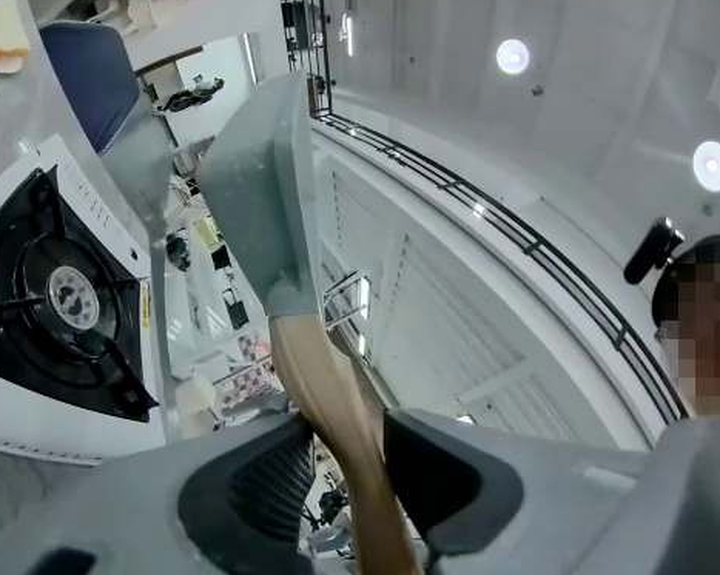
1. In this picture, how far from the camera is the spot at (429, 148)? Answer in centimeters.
~423.4 centimeters
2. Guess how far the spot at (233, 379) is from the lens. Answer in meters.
~1.775 meters
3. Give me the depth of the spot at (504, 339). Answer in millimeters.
~1888 millimeters
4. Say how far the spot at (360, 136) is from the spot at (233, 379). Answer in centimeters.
~415.7 centimeters
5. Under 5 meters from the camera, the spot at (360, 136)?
yes
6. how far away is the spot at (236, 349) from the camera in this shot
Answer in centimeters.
~181.6 centimeters
